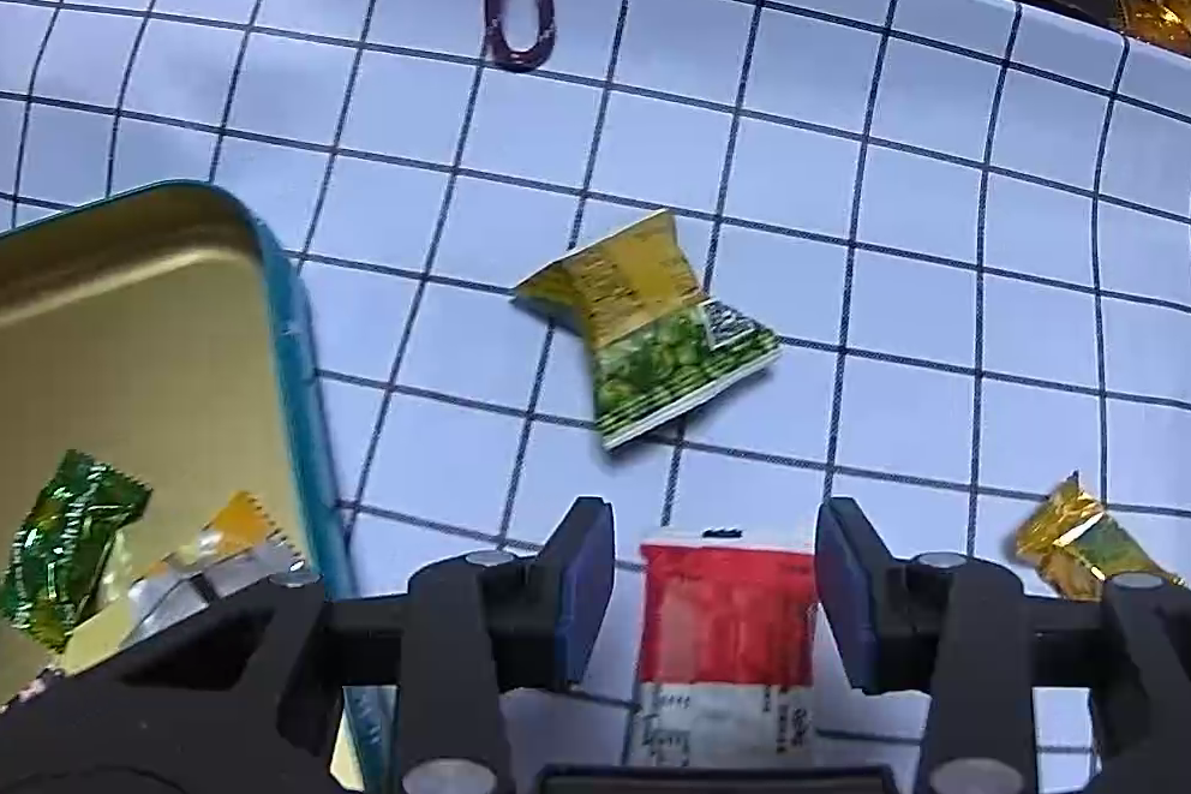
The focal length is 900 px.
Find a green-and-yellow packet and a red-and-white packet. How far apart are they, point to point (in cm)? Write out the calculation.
Green-and-yellow packet: pixel (650, 332), depth ~ 21.9 cm
Red-and-white packet: pixel (728, 637), depth ~ 20.4 cm
Difference across the image ~ 7.5 cm
Depth difference = 21.9 - 20.4 = 1.5 cm
Straight-line distance = sqrt(difference across the image**2 + depth difference**2) = sqrt(7.5**2 + 1.5**2) = 7.6 cm
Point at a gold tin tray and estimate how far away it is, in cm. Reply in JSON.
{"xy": [275, 273], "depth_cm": 21.7}
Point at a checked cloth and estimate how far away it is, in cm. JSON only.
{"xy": [949, 198], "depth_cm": 27.6}
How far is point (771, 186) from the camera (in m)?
0.272
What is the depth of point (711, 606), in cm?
20.8
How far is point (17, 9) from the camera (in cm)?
23.6
